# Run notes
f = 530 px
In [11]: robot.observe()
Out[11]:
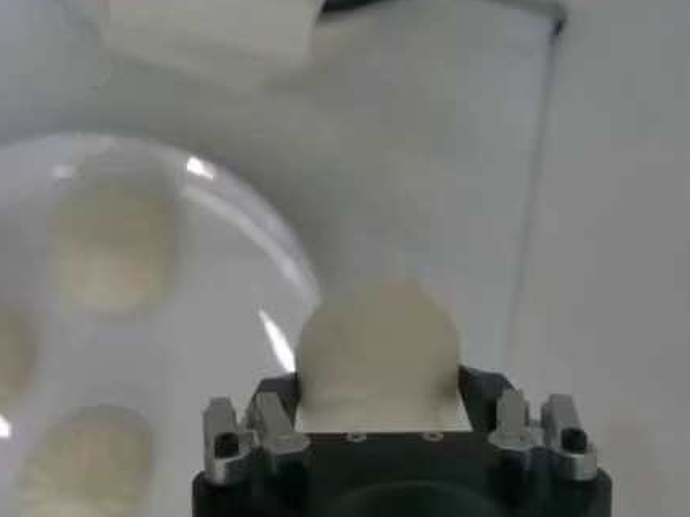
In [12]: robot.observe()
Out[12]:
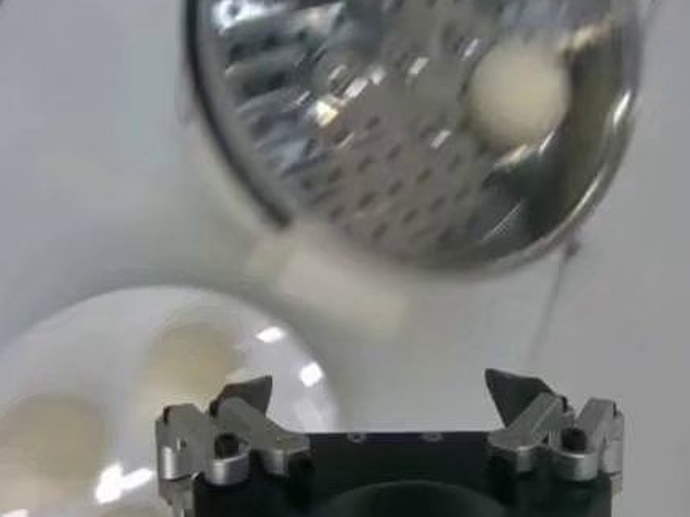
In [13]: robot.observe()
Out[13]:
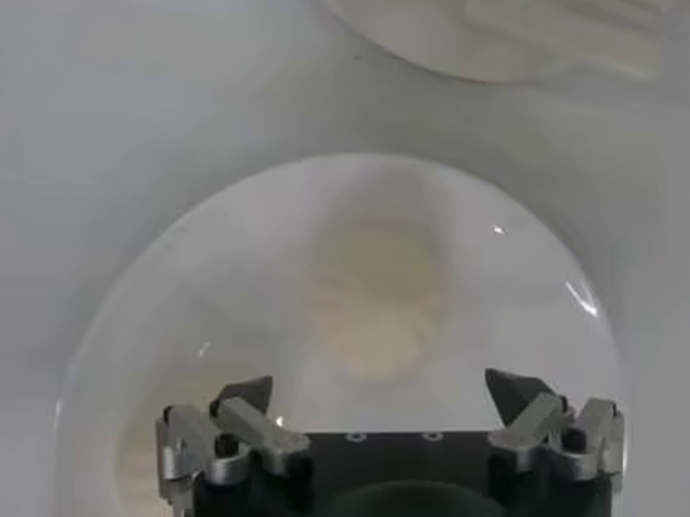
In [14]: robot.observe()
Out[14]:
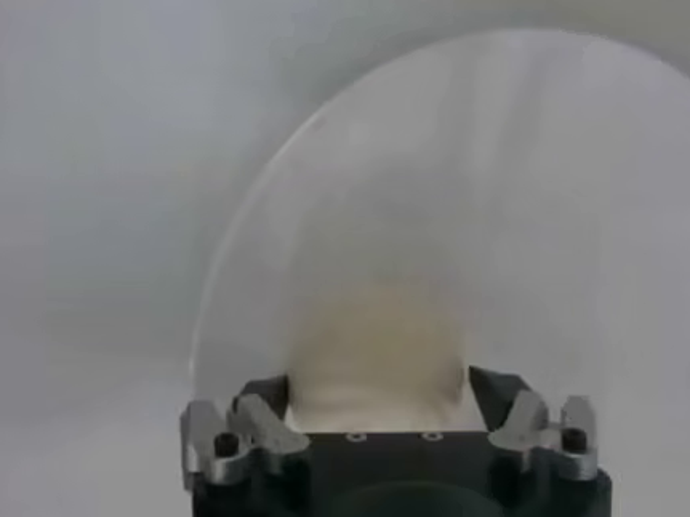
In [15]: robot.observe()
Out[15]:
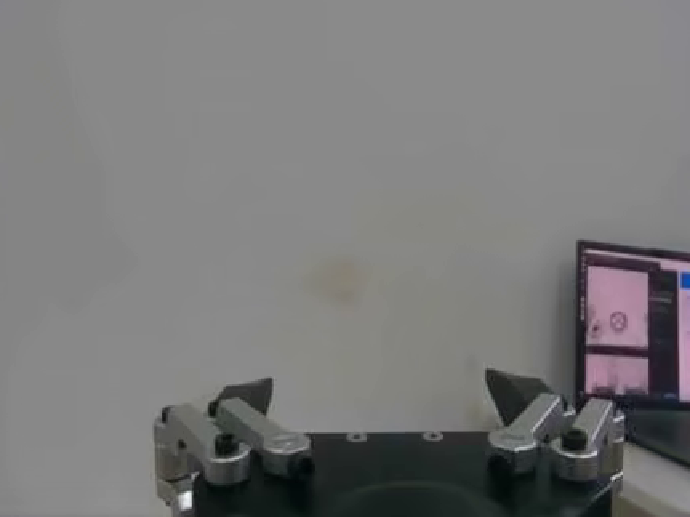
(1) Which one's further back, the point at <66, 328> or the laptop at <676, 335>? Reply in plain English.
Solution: The laptop at <676, 335> is further away.
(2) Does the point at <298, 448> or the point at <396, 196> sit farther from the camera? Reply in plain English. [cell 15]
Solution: That's the point at <396, 196>.
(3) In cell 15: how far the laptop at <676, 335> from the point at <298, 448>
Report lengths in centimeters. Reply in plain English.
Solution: I get 81.2 cm.
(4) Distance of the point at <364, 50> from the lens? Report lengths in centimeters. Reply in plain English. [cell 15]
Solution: I'd estimate 73.4 cm.
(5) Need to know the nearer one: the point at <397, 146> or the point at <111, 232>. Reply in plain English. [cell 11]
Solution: The point at <111, 232>, it seems.
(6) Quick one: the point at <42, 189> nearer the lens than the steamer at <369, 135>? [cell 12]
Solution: nope
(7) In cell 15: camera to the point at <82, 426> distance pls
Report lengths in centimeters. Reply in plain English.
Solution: Approximately 65.5 cm.
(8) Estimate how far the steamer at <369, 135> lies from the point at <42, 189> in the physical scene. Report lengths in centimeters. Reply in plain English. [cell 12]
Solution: I'd say 25.8 cm.
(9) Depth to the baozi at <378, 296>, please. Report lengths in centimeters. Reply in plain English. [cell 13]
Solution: I'd estimate 29.6 cm.
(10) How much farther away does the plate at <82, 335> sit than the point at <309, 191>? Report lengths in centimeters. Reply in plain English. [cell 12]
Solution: 7.5 cm more distance.
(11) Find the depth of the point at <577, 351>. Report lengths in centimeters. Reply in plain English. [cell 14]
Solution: Somewhere near 25.7 cm.
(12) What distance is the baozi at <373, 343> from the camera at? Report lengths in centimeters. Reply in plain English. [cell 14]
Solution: The baozi at <373, 343> sits about 23.9 cm away.
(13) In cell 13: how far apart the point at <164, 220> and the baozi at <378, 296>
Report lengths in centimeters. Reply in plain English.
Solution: I'd say 12.1 cm.
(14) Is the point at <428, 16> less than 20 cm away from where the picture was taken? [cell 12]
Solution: nope
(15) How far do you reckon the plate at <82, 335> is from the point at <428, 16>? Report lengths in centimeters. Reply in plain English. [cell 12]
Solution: Roughly 34.9 cm.
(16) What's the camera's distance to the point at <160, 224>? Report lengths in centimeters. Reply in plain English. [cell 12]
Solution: 44.6 cm from the camera.
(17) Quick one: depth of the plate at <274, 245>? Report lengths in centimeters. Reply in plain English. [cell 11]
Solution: I'd estimate 40.5 cm.
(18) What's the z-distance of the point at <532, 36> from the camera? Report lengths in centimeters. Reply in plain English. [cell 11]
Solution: I'd say 50.7 cm.
